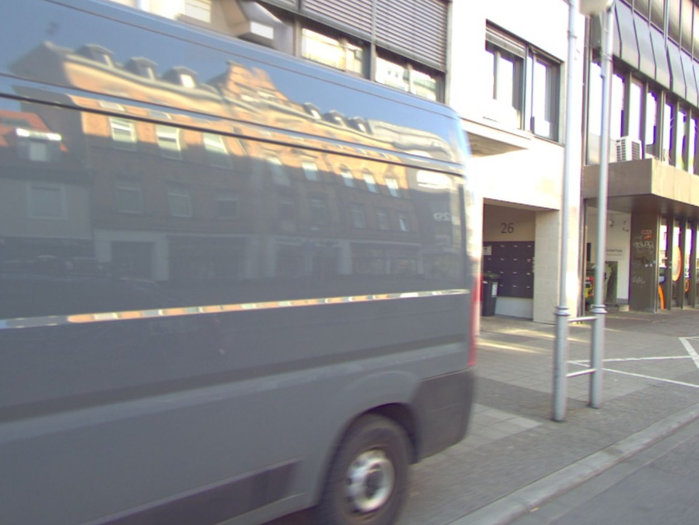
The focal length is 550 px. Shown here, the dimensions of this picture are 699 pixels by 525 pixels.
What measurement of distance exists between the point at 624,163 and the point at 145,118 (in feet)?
43.7

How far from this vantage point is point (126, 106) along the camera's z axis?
75.3 inches

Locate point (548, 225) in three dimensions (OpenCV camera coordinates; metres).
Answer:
(4.62, -0.82, 13.33)

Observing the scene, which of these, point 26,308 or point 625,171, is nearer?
point 26,308

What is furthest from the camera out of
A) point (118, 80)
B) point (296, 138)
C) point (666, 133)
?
point (666, 133)

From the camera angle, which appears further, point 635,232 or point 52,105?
point 635,232

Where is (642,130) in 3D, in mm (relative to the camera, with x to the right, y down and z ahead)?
(8352, -3643, 16565)

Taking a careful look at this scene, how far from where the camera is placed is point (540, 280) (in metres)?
13.4

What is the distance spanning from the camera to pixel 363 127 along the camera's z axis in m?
2.81

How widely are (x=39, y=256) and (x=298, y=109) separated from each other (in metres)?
1.30

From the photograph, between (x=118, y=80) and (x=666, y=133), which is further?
(x=666, y=133)

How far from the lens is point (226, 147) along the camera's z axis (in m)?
2.23

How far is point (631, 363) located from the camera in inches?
338

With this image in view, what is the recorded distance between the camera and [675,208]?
1735 centimetres

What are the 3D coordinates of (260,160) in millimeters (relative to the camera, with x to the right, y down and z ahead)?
(-379, -415, 2330)

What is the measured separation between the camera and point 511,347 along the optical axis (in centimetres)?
946

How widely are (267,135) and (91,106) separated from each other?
2.46 feet

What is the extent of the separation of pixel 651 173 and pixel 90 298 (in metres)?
13.4

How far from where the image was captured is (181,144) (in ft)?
6.81

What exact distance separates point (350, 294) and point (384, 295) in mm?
224

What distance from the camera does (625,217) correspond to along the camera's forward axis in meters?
18.2

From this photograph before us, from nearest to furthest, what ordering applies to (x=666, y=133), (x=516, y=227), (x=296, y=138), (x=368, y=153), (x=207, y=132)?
1. (x=207, y=132)
2. (x=296, y=138)
3. (x=368, y=153)
4. (x=516, y=227)
5. (x=666, y=133)

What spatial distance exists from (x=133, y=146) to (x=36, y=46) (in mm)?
422
